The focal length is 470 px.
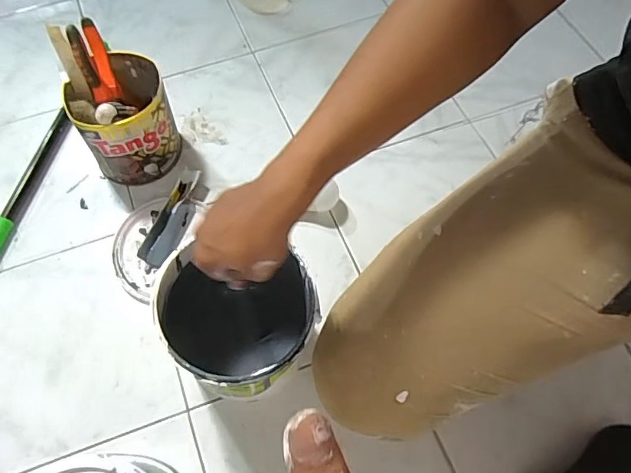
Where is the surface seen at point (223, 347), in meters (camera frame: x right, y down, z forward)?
(-0.127, 0.152, 0.641)

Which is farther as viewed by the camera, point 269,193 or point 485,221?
point 485,221

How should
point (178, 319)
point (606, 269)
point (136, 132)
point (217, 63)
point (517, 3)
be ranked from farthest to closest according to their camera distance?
point (217, 63), point (136, 132), point (178, 319), point (606, 269), point (517, 3)

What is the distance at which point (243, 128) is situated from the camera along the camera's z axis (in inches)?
34.14

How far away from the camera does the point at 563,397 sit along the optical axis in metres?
0.69

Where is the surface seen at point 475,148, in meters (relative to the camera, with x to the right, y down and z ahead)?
(0.284, -0.158, 0.888)

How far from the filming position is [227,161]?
0.83 m

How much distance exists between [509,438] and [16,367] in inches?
27.81

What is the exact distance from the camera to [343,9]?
1.02 metres

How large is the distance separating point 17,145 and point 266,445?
0.70m

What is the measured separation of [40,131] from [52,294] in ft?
1.10

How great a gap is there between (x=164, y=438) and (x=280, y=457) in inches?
6.31

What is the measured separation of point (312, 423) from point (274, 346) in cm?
50.3

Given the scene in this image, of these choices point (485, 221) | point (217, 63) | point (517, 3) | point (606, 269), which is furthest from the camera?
point (217, 63)

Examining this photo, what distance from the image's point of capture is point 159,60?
94.1cm

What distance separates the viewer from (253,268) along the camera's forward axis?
1.428 feet

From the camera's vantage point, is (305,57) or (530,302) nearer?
(530,302)

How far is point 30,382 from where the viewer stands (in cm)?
65.5

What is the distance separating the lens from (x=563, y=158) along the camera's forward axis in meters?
0.47

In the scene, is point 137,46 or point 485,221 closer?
point 485,221

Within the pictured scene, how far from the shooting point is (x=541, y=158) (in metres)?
0.49

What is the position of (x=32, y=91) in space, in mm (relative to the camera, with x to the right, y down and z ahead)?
(-567, -292, 891)

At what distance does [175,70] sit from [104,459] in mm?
742
